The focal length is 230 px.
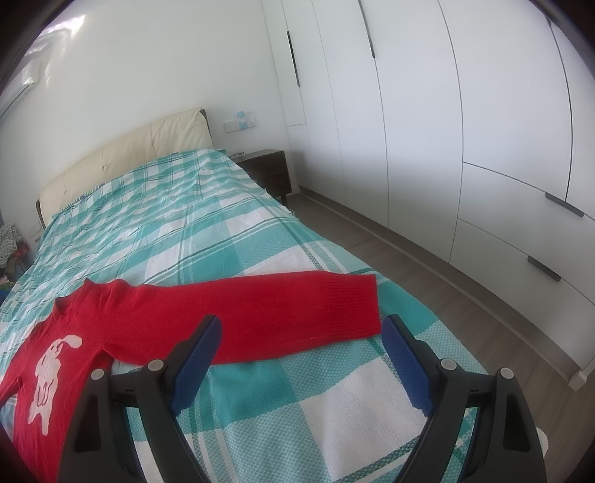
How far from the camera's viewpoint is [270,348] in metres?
0.20

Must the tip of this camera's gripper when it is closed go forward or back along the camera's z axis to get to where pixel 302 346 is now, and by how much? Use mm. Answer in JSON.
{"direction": "forward", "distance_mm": 65}

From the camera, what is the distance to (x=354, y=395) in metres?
0.15

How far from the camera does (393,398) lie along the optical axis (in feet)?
0.44

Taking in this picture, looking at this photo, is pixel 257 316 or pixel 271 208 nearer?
pixel 257 316

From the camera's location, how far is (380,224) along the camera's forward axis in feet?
3.86

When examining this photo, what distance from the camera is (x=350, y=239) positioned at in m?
1.25

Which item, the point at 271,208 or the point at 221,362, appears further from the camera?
the point at 271,208

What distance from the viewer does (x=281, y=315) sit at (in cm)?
21.9

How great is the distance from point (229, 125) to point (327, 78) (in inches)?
35.42

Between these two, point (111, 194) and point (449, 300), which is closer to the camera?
point (449, 300)

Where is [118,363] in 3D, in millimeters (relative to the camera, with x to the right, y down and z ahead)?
(-237, 140, 202)

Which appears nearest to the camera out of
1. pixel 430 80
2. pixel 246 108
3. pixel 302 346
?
pixel 302 346

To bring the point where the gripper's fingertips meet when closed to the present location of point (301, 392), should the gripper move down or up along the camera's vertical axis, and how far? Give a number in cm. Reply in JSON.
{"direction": "down", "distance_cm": 7.3}

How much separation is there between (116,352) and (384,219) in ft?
3.87

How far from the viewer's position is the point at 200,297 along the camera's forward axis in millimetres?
257

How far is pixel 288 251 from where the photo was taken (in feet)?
0.95

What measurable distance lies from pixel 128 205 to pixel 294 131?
1.33 m

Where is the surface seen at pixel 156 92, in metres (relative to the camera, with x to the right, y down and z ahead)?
(-1.092, -1.242, 1.147)

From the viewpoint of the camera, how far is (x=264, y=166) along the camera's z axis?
1.47 m

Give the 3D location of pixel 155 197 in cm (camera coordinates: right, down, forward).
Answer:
(-73.8, -29.8, 97.1)

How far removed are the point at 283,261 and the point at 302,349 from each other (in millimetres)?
117

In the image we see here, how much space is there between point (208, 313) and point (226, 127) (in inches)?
69.63

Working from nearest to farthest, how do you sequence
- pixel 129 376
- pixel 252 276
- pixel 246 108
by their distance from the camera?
pixel 129 376, pixel 252 276, pixel 246 108

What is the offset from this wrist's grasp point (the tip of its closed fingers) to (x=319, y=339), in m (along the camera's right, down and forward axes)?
(0.016, 0.038, 0.067)

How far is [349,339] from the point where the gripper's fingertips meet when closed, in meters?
0.09

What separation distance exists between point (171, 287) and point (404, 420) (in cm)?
31.7
